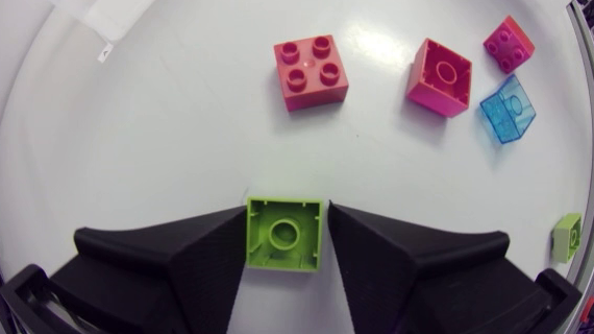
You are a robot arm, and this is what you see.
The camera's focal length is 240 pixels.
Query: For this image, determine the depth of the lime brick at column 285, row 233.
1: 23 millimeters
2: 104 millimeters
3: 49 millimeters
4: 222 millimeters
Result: 2: 104 millimeters
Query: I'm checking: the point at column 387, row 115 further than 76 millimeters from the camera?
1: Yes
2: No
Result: 1: Yes
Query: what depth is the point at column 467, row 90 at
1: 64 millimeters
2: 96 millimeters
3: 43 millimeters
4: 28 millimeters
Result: 2: 96 millimeters
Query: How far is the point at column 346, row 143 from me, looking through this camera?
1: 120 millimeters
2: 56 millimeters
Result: 1: 120 millimeters
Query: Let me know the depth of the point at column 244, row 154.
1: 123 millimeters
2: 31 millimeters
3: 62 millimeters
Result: 1: 123 millimeters
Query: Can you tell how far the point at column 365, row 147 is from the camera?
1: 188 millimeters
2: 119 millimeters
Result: 2: 119 millimeters
